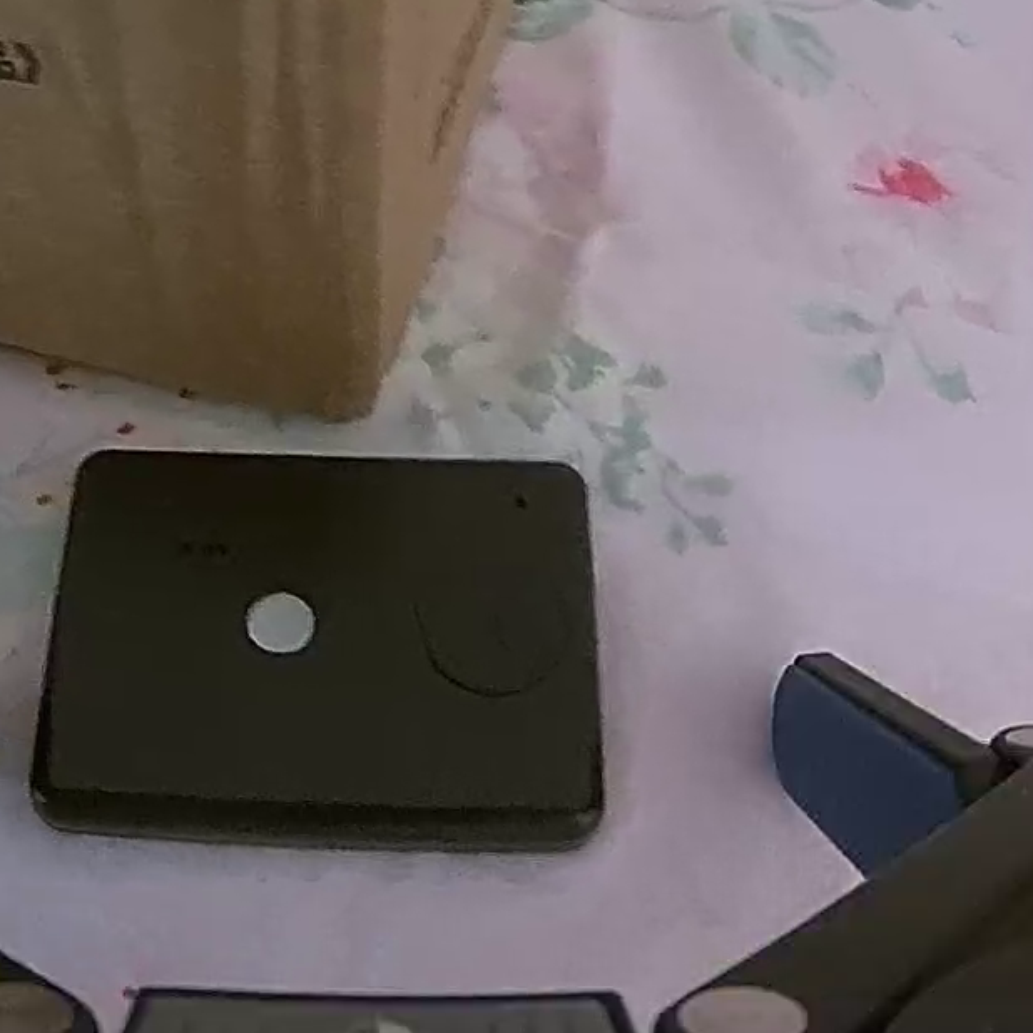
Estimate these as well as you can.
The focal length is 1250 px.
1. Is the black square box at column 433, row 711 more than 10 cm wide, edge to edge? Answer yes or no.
no
